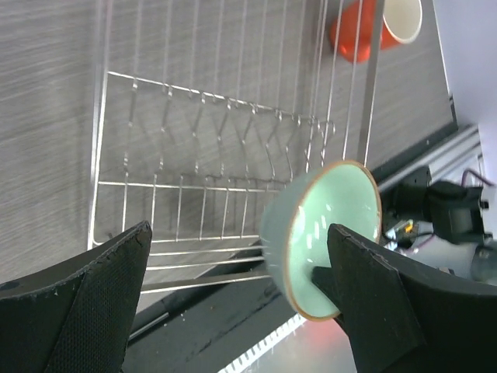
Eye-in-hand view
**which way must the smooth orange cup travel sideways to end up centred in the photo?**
left

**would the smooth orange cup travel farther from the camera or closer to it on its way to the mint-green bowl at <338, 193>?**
closer

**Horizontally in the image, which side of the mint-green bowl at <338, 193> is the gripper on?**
left

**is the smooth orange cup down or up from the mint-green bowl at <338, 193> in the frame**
up

